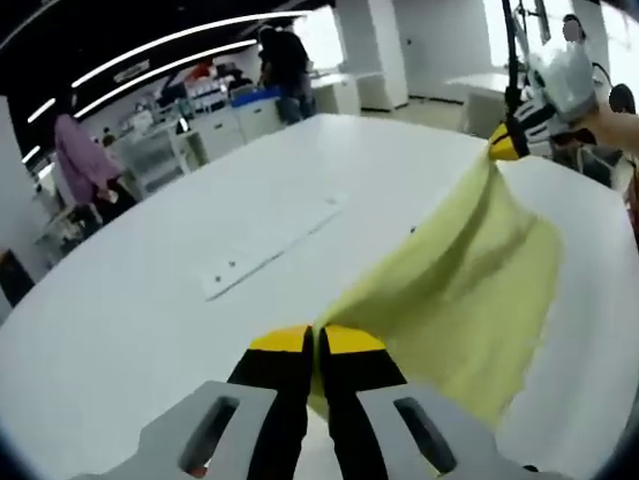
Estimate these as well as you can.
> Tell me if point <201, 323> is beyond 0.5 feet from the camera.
yep
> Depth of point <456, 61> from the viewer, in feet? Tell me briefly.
Somewhere near 10.2 feet.
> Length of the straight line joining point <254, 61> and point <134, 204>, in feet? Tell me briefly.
Looks like 17.7 feet.
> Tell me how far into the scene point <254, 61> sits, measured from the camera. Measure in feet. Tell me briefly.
Around 15.5 feet.
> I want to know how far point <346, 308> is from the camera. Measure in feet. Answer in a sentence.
It's roughly 0.4 feet from the lens.
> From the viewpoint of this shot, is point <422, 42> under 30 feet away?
yep
